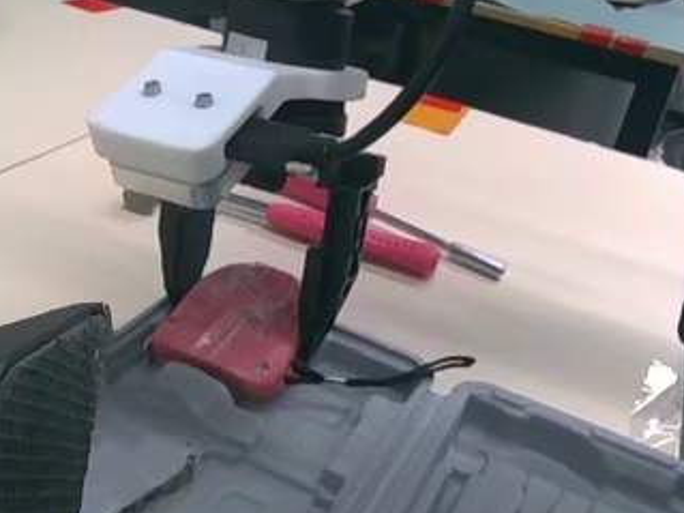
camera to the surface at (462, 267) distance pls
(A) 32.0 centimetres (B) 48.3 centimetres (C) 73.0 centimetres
B
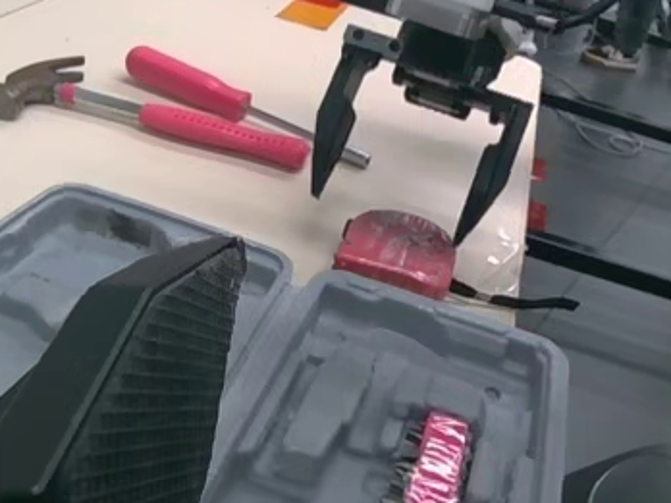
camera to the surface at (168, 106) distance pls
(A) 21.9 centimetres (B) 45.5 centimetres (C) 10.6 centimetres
B
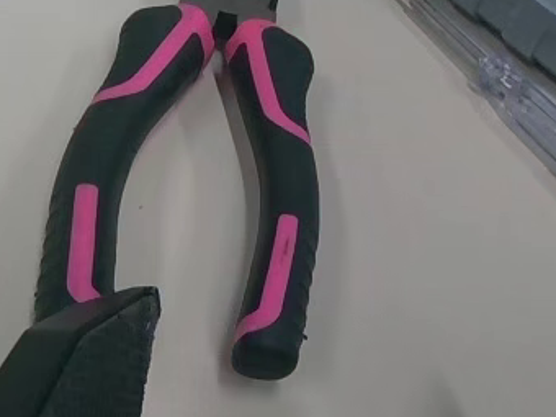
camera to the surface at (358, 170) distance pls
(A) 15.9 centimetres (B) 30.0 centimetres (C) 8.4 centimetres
A
